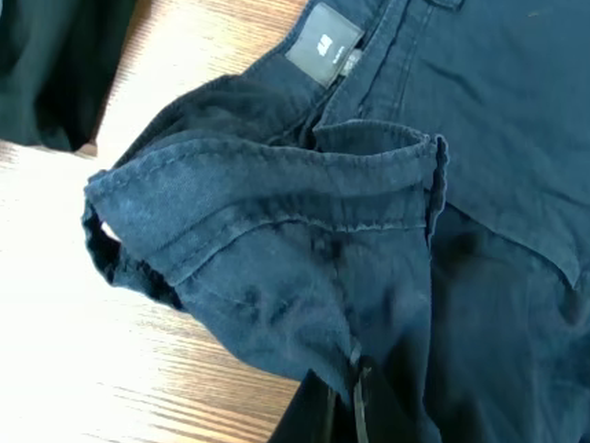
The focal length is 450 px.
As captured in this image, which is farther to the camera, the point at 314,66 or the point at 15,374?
the point at 15,374

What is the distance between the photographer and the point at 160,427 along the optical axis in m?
0.277

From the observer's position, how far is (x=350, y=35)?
0.250 meters

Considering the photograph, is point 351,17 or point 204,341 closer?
point 351,17

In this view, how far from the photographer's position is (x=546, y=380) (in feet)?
0.858

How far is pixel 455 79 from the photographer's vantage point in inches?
10.03

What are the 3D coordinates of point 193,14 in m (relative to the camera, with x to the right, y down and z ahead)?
(-0.056, -0.115, 0.256)

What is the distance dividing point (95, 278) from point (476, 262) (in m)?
0.222

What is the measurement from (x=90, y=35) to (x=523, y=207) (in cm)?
25.9

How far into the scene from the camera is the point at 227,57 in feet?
0.844

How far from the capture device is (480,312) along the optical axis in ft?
0.837

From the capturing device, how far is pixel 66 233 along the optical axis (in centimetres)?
26.6

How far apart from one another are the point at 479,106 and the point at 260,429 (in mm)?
237

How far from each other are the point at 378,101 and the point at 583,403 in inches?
8.99

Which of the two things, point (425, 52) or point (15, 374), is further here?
point (15, 374)

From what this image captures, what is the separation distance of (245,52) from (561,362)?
270 millimetres

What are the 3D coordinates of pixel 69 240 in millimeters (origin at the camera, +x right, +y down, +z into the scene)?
(-125, 10, 267)

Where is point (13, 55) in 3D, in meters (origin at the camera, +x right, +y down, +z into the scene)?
(-0.133, -0.079, 0.228)

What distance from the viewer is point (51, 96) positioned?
234 millimetres

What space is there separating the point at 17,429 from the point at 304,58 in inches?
10.60

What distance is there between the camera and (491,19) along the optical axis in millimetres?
250
